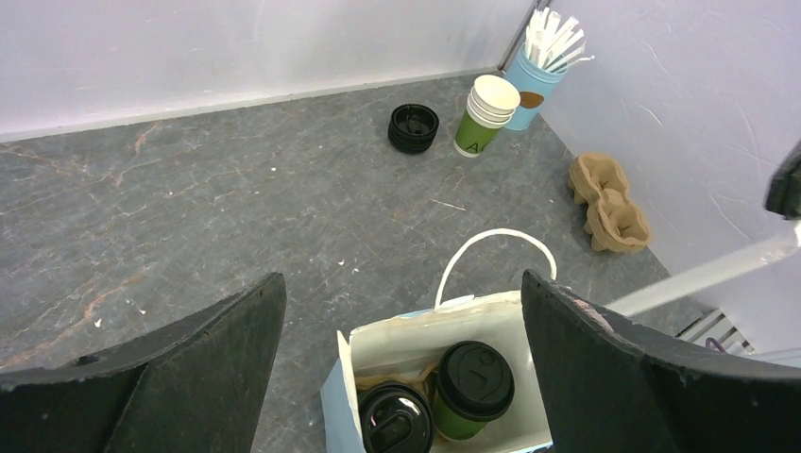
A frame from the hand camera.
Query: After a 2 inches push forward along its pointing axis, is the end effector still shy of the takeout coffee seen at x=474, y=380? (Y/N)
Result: Y
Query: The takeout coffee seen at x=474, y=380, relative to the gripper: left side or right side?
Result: right
